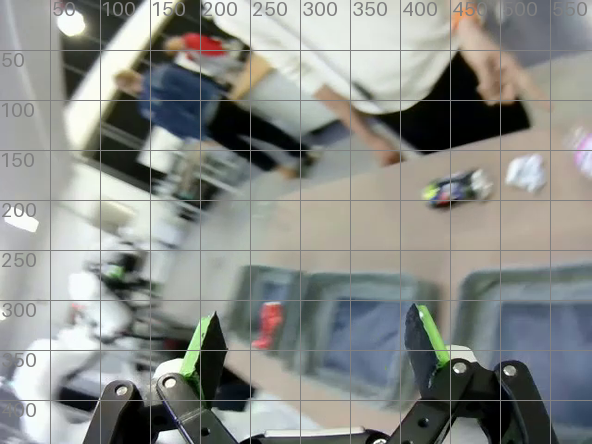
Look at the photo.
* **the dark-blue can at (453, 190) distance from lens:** 1.8 ft.
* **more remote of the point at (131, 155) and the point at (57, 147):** The point at (131, 155).
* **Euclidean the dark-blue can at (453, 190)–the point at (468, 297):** 0.7 ft.
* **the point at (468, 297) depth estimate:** 1.4 ft.
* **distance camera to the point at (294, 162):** 10.4 ft.
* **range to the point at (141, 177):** 18.5 ft.
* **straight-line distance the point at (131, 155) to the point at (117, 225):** 4.1 ft.
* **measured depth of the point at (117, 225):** 17.6 ft.
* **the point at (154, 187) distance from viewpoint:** 18.8 ft.
